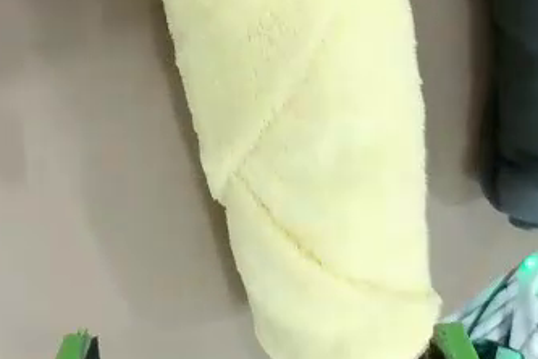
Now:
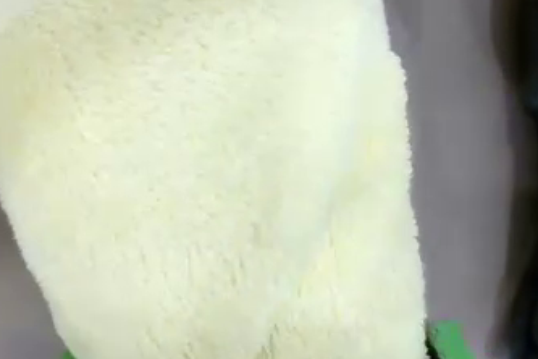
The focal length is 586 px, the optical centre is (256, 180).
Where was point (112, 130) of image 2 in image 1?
out of view
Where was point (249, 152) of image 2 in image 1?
out of view
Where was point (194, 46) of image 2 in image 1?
out of view
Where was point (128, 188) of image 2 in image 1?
out of view
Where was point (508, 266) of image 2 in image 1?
[472, 92]
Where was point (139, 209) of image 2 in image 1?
out of view
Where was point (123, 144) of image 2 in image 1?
out of view
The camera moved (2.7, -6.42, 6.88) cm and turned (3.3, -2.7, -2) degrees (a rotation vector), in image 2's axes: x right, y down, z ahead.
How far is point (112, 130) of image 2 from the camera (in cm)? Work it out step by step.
Same point in image 1: out of view, so can't triangulate
Depth ~ 8.0 cm
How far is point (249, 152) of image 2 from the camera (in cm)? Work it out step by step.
Same point in image 1: out of view, so can't triangulate
Depth ~ 8.5 cm
